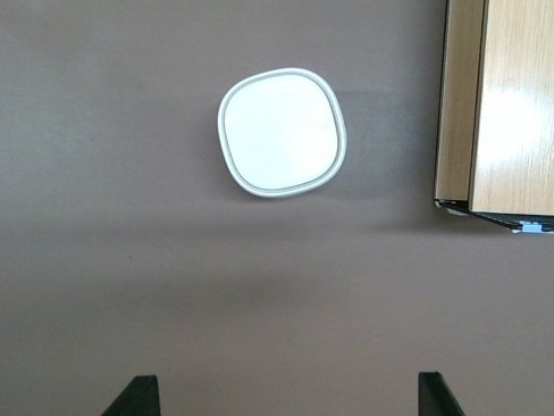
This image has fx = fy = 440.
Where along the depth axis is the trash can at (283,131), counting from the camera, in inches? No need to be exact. 18 inches.
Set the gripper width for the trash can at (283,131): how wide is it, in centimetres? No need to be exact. 13 centimetres.
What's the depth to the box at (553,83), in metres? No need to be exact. 0.42 metres.
